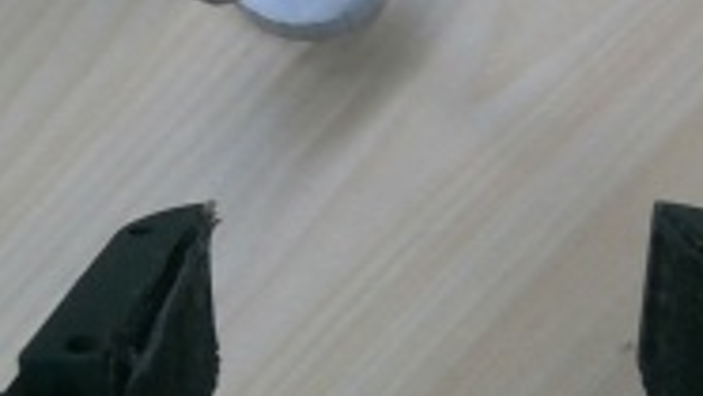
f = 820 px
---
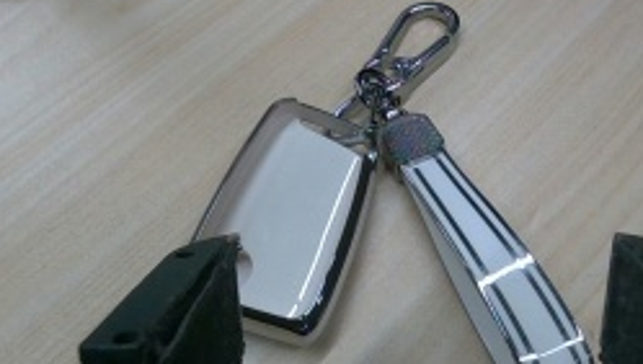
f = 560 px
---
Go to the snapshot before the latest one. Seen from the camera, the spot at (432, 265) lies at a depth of 0.263 meters.
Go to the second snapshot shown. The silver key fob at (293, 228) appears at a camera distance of 0.153 meters.
